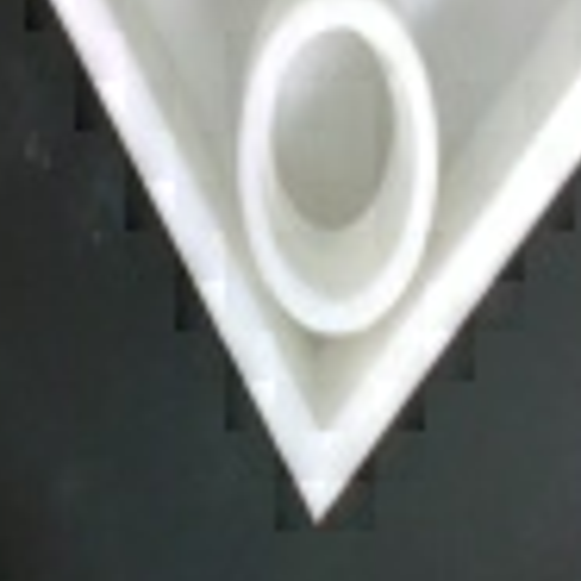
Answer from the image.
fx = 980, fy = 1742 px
Q1. Estimate the camera's range to pixel x=171, y=559. Give it in meters. Just the number.
A1. 0.198

Q2. Is pixel x=34, y=327 at less than 0.1 metres from the camera?
A2. no

Q3. Find the depth of pixel x=115, y=228. Give it in meters. Just the number.
A3. 0.187

Q4. the depth at pixel x=21, y=359, in meters? Just the number.
A4. 0.190

